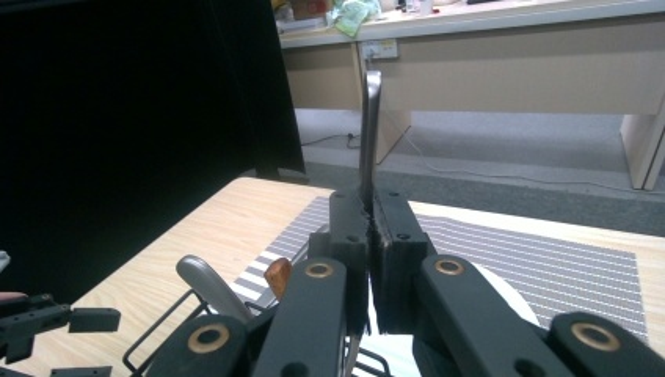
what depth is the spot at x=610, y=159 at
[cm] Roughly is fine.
Maybe 163 cm.
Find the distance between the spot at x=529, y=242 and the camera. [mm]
Approximately 432 mm.
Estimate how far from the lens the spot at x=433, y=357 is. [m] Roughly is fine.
Approximately 0.07 m.
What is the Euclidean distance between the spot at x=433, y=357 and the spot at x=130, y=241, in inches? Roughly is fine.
About 61 in apart.
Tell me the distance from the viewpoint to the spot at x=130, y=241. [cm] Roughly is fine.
Depth: 136 cm.
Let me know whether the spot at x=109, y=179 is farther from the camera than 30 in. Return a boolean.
True
